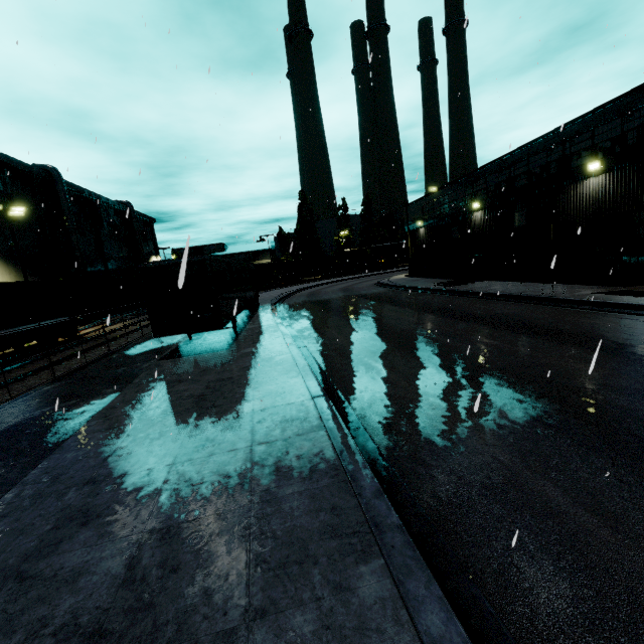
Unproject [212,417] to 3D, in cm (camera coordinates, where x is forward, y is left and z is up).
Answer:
(668, 226, -197)

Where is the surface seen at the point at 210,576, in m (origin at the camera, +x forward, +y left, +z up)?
(3.10, 1.07, -2.44)

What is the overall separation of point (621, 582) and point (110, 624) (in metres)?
4.44

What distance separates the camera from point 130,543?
11.9 feet

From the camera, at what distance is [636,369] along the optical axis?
676 centimetres

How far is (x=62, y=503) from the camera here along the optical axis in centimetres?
451

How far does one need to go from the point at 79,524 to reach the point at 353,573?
3.52m

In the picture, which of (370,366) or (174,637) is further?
(370,366)

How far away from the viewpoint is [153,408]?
7.64 meters

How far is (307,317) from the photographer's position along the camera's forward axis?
19.8m

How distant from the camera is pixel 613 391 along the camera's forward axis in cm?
599

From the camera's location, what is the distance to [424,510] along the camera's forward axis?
3793 mm

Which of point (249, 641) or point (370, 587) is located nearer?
point (249, 641)

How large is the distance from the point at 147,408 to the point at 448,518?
22.6 ft

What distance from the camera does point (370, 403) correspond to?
692cm

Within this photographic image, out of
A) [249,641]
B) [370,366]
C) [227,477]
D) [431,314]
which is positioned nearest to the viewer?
[249,641]

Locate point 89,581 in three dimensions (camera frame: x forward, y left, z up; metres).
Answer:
(3.22, 2.33, -2.59)

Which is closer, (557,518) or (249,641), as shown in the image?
(249,641)

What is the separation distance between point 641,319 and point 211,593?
44.1 ft

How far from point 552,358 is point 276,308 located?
2072 centimetres

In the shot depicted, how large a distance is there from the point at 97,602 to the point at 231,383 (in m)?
5.68

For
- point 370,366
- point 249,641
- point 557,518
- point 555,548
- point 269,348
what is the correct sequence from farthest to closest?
1. point 269,348
2. point 370,366
3. point 557,518
4. point 555,548
5. point 249,641

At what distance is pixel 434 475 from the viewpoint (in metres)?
4.44
